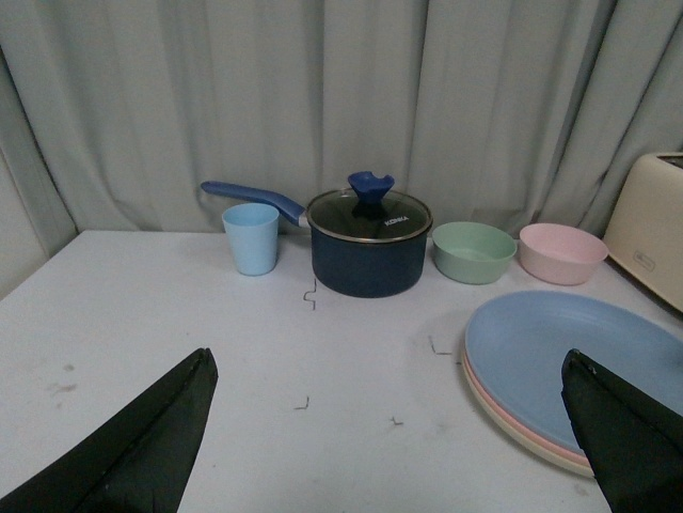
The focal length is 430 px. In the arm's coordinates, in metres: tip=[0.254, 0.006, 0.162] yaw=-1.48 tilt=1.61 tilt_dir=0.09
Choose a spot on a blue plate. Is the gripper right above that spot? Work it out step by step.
Blue plate: at (520, 336)
Spot straight below the gripper: below the image
Error right in the image ≈ 0.206 m
Error up in the image ≈ 0.311 m
Image right, in the arm's axes = (cos(yaw), sin(yaw)) = (cos(-1.48), sin(-1.48)) = (0.091, -0.996)
Image up, in the arm's axes = (-sin(yaw), cos(yaw)) = (0.996, 0.091)
Move = error right * image right + error up * image up = 0.206 * (0.091, -0.996) + 0.311 * (0.996, 0.091) = (0.329, -0.177) m
New position = tip + move = (0.254, 0.006) + (0.329, -0.177) = (0.583, -0.171) m
Distance to move = sqrt(0.329^2 + (-0.177)^2) = 0.374 m
Lined up (within 0.02 m)? 0.374 >= 0.02, so no
